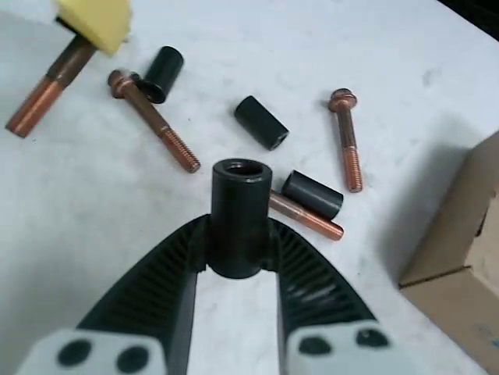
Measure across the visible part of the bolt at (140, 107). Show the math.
Real size ≈ 7.3 cm
Opposite edges: (114, 70), (184, 169)
Apparent size = √((184 - 114)² + (169 - 70)²) = 121 px
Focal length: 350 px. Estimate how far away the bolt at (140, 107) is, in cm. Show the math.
Distance = focal length × real size / apparent size = 350 × 7.3 / 121 = 21.1 cm
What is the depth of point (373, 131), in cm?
25.8
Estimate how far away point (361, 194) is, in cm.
22.5
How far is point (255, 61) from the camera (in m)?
0.265
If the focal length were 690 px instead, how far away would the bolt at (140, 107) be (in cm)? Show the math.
Distance = focal length × real size / apparent size = 690 × 7.3 / 121 = 41.6 cm
